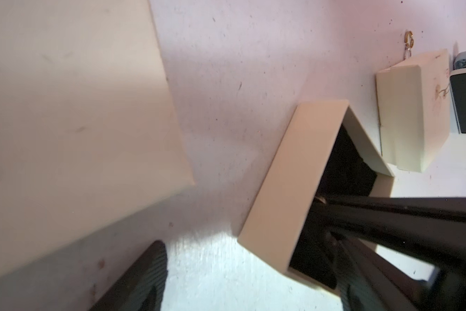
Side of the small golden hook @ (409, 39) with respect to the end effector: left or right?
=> Right.
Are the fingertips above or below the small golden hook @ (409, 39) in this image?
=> Below.
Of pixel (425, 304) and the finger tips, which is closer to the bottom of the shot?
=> Pixel (425, 304).
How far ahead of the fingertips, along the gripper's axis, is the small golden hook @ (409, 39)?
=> ~21 cm.
